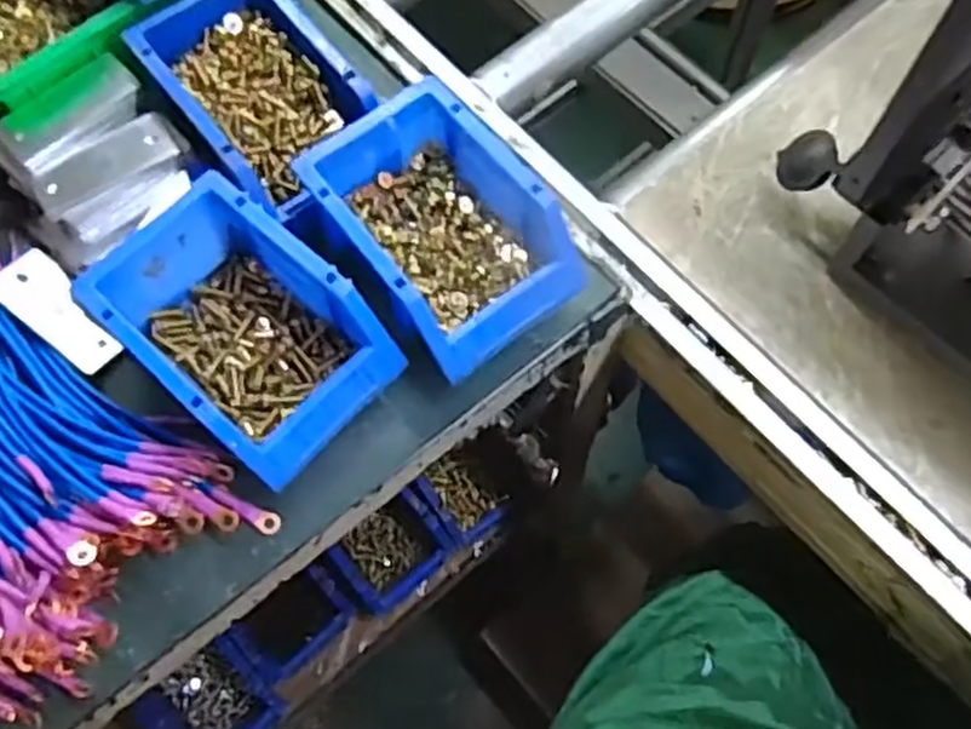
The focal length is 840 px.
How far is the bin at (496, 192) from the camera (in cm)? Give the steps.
Edges: (370, 112), (529, 328)
True span ≈ 16.1 cm
Span in the image = √((529 − 370)² + (328 − 112)²) = 268 px
Distance from the camera = focal length × true span ÷ span in the image = 840 × 16.1 ÷ 268 = 50.5 cm
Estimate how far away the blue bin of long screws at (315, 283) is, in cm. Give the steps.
Edges: (145, 227), (345, 426)
True span ≈ 16.6 cm
Span in the image = √((345 − 145)² + (426 − 227)²) = 282 px
Distance from the camera = focal length × true span ÷ span in the image = 840 × 16.6 ÷ 282 = 49.4 cm
